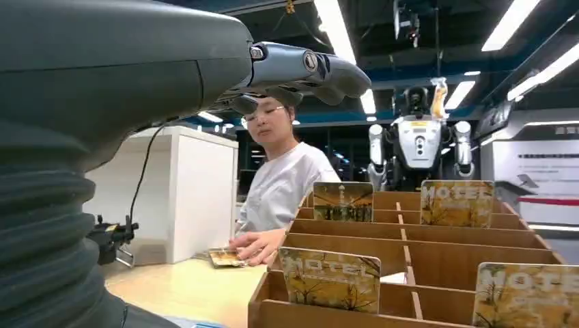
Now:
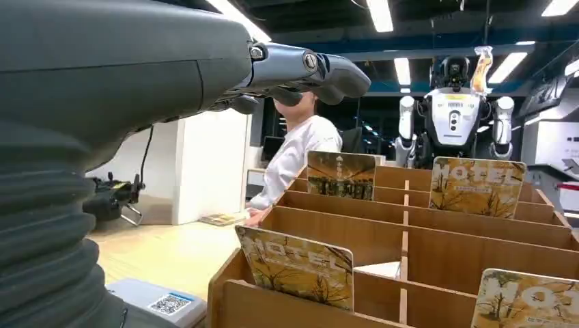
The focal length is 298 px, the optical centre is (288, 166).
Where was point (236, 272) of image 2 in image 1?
[266, 294]
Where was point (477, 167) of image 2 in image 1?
[457, 186]
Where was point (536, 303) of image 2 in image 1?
[519, 285]
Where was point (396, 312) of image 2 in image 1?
[410, 312]
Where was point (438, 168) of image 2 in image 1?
[425, 190]
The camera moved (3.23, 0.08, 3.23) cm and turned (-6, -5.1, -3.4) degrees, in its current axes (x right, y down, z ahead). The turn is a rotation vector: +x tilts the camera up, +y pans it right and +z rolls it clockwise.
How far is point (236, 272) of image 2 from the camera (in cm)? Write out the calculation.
Same point in image 1: (266, 294)
Lens distortion: small
Corrected for the turn = (266, 294) rotated by (6, 5.1, 3.4) degrees = (287, 257)
Disparity in x = 287 - 236 = 51 px
Pixels from centre = 287 - 288 = -1 px
Depth = (focal length * move right - pixels from centre * move ahead) / disparity = (298 * 3.23 - (-1) * 3.23) / 51 = (962.54 - (-3.23)) / 51 = 965.77 / 51 = 18.9 cm
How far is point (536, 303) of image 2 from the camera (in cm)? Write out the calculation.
Same point in image 1: (519, 285)
Lens distortion: small
Corrected for the turn = (519, 285) rotated by (6, 5.1, 3.4) degrees = (547, 272)
Disparity in y = 272 - 303 = -31 px
Pixels from centre = 272 - 166 = 106 px
Depth = (focal length * move down - pixels from centre * move ahead) / disparity = (298 * 0.08 - 106 * 3.23) / (-31) = (23.84 - 342.38) / (-31) = -318.54 / (-31) = 10.3 cm
